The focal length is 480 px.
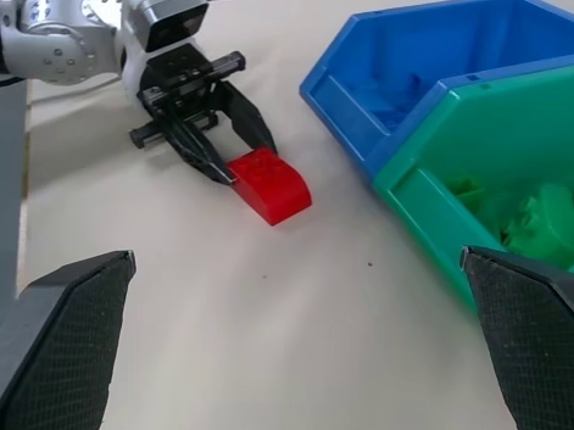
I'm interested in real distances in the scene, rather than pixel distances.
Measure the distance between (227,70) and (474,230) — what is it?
0.702 feet

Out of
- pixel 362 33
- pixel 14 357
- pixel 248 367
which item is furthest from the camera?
pixel 362 33

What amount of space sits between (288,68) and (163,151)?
15.8cm

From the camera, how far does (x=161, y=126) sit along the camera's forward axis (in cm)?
33.6

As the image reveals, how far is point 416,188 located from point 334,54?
13.7 centimetres

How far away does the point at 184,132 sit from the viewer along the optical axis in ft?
1.076

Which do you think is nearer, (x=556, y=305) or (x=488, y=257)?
(x=556, y=305)

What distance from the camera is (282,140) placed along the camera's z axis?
1.197 ft

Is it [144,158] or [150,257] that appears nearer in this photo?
[150,257]

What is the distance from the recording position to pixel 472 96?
0.245 metres

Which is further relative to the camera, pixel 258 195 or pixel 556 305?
pixel 258 195

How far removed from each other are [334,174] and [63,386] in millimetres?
277

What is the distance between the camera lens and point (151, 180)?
0.333 metres

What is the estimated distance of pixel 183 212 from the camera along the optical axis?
308 mm

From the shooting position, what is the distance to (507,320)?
3.37 inches

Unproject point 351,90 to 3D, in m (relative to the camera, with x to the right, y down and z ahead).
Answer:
(0.047, -0.090, 0.353)

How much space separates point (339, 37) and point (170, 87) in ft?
0.403

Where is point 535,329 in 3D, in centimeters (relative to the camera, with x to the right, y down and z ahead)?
(4.0, 1.8, 7.7)

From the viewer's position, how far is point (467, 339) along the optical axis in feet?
0.755

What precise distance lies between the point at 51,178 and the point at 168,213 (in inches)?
3.87

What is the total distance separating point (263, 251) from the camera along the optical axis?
27.9cm

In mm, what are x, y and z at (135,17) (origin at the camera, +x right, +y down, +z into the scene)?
(-91, -119, 290)

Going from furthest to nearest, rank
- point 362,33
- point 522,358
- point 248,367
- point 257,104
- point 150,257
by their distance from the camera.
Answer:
point 257,104, point 362,33, point 150,257, point 248,367, point 522,358
